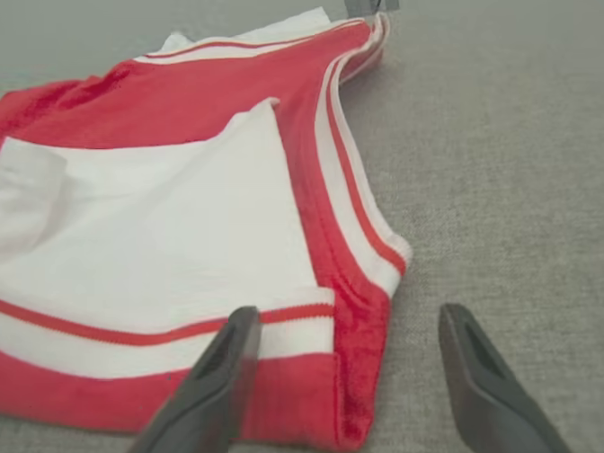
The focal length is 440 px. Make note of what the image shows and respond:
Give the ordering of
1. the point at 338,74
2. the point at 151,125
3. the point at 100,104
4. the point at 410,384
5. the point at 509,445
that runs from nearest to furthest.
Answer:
the point at 509,445, the point at 410,384, the point at 338,74, the point at 151,125, the point at 100,104

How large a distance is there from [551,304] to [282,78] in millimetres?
171

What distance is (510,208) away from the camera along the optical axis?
0.448ft

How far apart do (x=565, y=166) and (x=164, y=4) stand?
0.63 metres

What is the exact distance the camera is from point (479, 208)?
14.0cm

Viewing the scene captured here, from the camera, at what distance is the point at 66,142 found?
249mm

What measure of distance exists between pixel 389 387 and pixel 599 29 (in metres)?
0.21

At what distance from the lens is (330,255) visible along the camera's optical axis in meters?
0.13

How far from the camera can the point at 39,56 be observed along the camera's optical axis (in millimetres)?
716

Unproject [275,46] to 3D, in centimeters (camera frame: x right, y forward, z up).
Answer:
(-1.5, 27.0, 10.2)

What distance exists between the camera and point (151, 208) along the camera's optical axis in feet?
0.57

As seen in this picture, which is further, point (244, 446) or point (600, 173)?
point (600, 173)

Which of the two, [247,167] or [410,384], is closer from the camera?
[410,384]

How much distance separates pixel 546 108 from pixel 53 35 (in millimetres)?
723

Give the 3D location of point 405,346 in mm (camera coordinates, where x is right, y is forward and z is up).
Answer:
(27, 113, -32)

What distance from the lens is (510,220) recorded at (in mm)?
133

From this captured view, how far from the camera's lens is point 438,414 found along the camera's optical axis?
9.8cm

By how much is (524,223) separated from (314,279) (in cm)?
6.7

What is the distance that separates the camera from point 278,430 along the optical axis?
0.10m

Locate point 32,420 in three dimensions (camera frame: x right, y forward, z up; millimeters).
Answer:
(-82, 134, -59)

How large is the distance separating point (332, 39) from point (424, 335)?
0.18 m

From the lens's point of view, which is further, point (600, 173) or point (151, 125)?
point (151, 125)

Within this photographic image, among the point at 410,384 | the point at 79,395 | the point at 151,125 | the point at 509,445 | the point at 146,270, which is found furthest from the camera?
the point at 151,125
